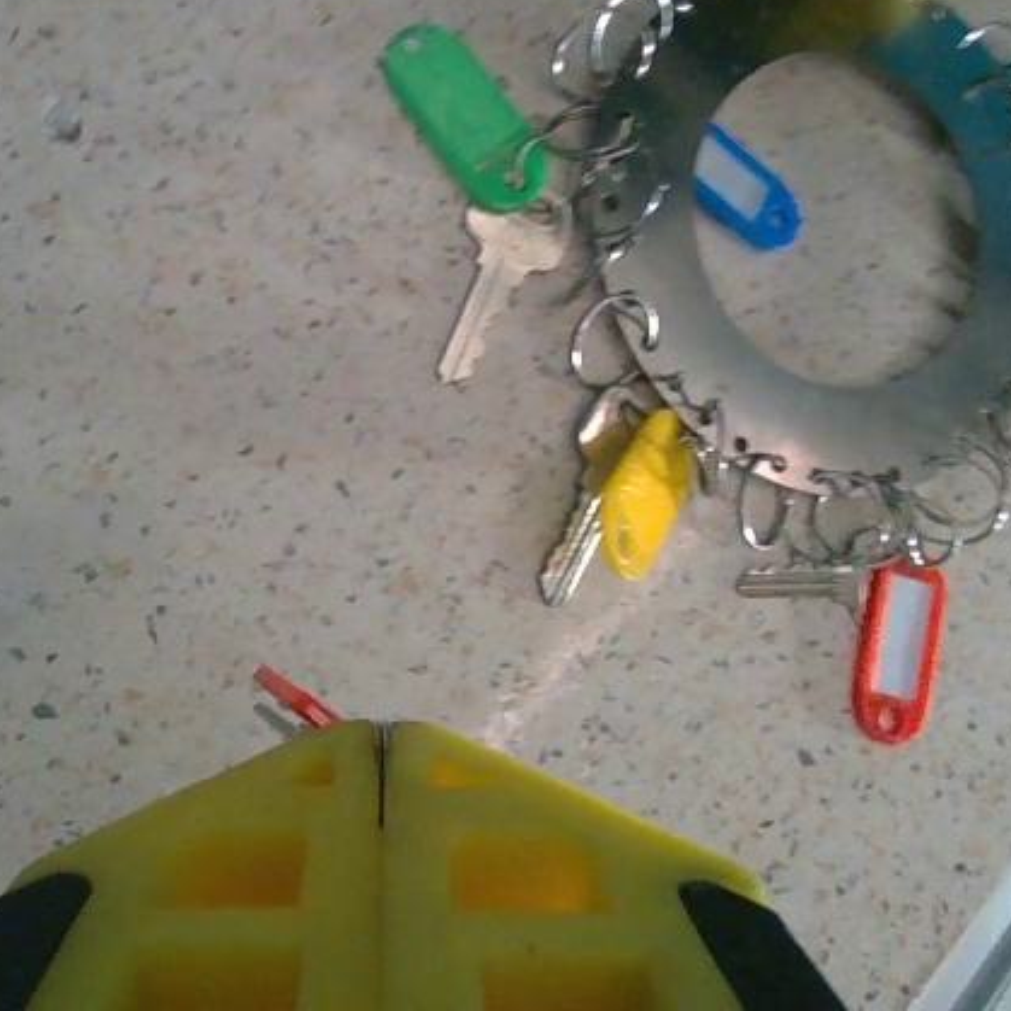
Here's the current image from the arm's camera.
What is the maximum extent of the green-tagged key seen at 447,92?
Answer: about 48 mm
Length of the red-headed key seen at 908,599?
Answer: about 44 mm
Quick question, how long is the blue-tagged key seen at 741,191?
Answer: about 32 mm
Along the viewing direction, how far away is the red-headed key seen at 908,599?
Answer: about 236 mm
